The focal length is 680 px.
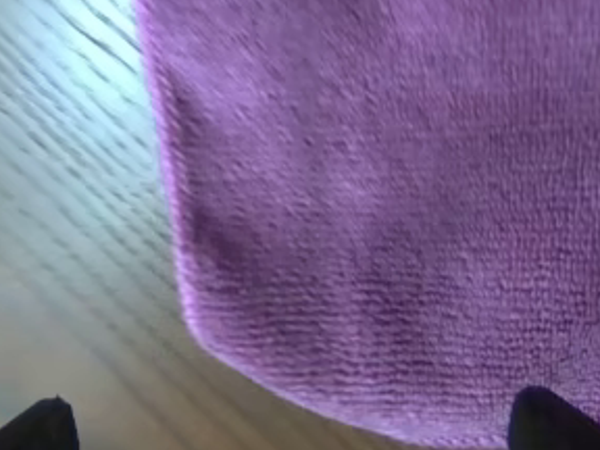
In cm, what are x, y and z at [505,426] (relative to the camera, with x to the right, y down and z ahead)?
(4.2, 4.1, 14.1)

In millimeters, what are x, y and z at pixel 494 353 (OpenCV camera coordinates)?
(38, 25, 134)

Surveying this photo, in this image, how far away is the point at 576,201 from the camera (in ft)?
0.392

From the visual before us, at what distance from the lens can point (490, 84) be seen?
11.5cm

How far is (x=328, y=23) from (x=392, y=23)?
1.1cm

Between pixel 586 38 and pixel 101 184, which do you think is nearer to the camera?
pixel 586 38

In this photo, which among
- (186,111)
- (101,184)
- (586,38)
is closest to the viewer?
(586,38)

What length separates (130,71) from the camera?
13.4 centimetres

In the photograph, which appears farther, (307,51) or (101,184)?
(101,184)

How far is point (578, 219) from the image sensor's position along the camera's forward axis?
4.75 inches

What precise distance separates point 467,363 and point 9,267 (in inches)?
4.44

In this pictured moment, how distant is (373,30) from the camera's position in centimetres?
11.6

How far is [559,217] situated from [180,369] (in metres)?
0.097

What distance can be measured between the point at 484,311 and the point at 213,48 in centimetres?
7.2

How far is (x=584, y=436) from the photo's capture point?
78mm

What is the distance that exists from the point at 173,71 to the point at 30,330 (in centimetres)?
8.9

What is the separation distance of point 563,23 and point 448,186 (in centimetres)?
3.4

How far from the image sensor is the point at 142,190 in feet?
0.481

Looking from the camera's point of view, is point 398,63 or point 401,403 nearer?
point 398,63

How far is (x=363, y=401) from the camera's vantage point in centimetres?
14.3

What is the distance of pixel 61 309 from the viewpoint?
0.559 feet

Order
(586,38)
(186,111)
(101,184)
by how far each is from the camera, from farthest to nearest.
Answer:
1. (101,184)
2. (186,111)
3. (586,38)

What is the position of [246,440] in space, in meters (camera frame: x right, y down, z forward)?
(-0.014, 0.055, 0.173)
